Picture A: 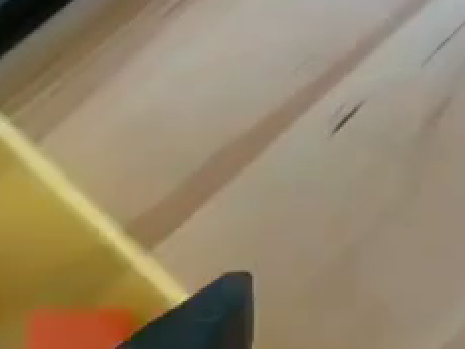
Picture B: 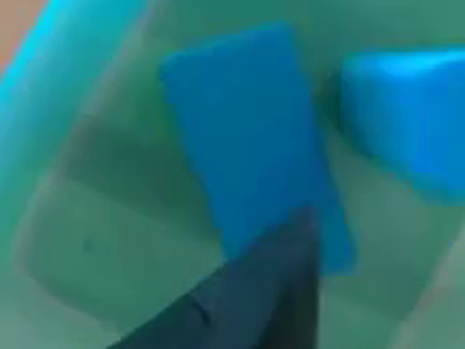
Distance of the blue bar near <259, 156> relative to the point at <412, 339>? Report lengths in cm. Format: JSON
{"value_cm": 8.8}

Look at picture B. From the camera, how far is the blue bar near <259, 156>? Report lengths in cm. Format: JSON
{"value_cm": 16.5}

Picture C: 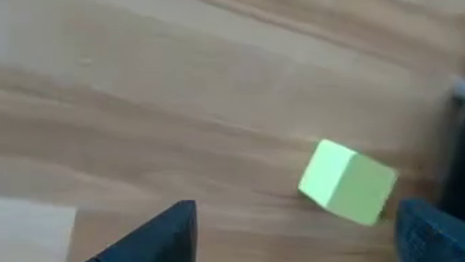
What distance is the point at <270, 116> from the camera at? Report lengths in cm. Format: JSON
{"value_cm": 22.0}

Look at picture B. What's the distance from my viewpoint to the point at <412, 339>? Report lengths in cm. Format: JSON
{"value_cm": 21.3}

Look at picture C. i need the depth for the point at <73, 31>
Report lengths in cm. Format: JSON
{"value_cm": 18.6}

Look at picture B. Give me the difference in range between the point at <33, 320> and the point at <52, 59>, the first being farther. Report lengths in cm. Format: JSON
{"value_cm": 6.5}

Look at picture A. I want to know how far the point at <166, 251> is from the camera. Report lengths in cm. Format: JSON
{"value_cm": 22.0}

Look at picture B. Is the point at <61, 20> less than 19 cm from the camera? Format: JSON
{"value": true}

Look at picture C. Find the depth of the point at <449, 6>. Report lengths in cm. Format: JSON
{"value_cm": 24.0}

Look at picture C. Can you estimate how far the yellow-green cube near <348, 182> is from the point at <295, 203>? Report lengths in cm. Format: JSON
{"value_cm": 3.9}

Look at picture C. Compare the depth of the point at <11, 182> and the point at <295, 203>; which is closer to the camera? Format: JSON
{"value": "point at <11, 182>"}

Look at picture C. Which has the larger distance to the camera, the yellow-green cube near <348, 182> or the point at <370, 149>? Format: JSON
{"value": "point at <370, 149>"}

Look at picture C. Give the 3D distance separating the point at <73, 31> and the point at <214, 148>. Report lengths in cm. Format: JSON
{"value_cm": 7.9}

